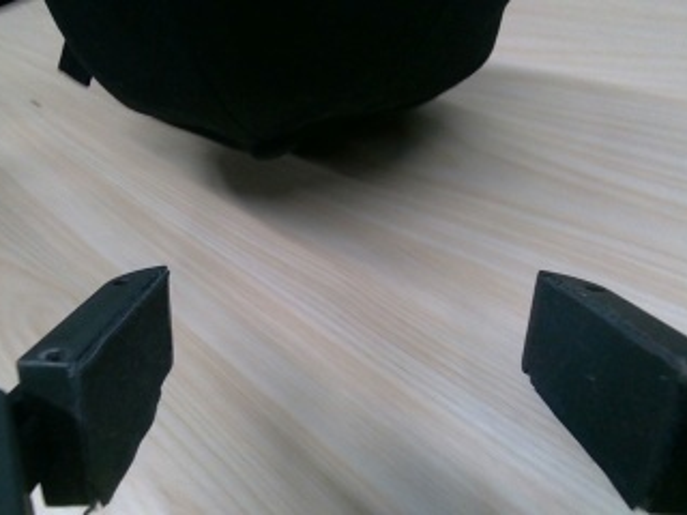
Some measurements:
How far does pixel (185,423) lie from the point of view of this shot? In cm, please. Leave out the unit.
14.3
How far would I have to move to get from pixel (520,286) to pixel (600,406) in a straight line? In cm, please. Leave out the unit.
9.0
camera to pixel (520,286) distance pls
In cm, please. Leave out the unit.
16.7
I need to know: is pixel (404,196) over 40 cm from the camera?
Nope.
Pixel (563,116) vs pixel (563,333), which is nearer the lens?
pixel (563,333)
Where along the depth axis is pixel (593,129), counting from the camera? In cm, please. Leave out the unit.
22.1
